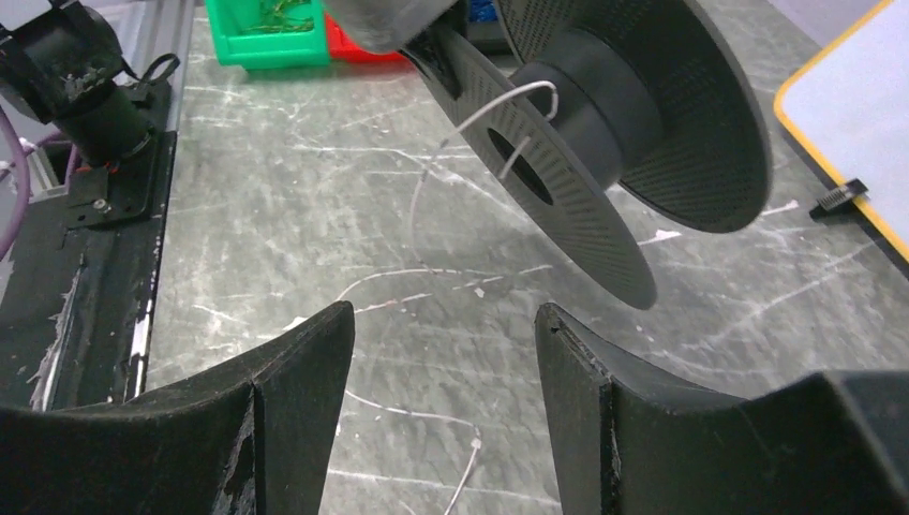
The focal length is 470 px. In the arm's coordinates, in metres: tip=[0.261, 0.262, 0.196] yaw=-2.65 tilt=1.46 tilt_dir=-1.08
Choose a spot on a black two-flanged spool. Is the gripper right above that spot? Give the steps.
Black two-flanged spool: at (657, 131)
Going straight down, the gripper lands at: (463, 443)
Gap right in the picture ~ 0.101 m
Gap up in the picture ~ 0.110 m
Picture right, in the arm's axes = (cos(yaw), sin(yaw)) = (cos(-2.65), sin(-2.65)) = (-0.882, -0.472)
Picture up, in the arm's axes = (-sin(yaw), cos(yaw)) = (0.472, -0.882)
Move = gap right * picture right + gap up * picture up = 0.101 * (-0.882, -0.472) + 0.110 * (0.472, -0.882) = (-0.037, -0.145) m
New position = tip + move = (0.261, 0.262) + (-0.037, -0.145) = (0.224, 0.117) m
Length of the move = sqrt((-0.037)**2 + (-0.145)**2) = 0.150 m
Lined up (within 0.02 m)? 0.150 >= 0.02, so no
